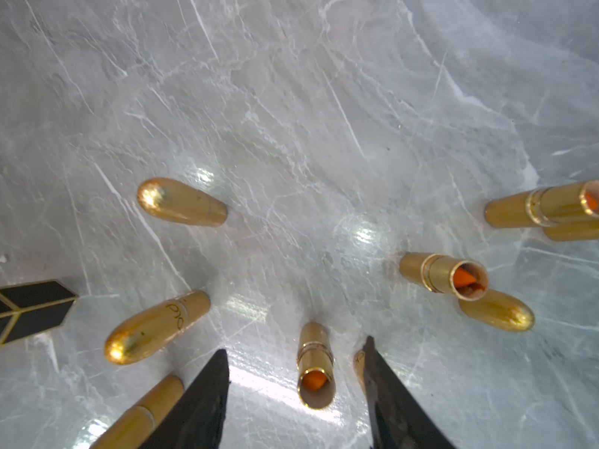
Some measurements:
the spot at [93, 347] distance from viewpoint ... 17.3cm.
the spot at [94, 213] depth value ... 17.9cm.
the spot at [388, 165] observed depth ... 17.2cm.
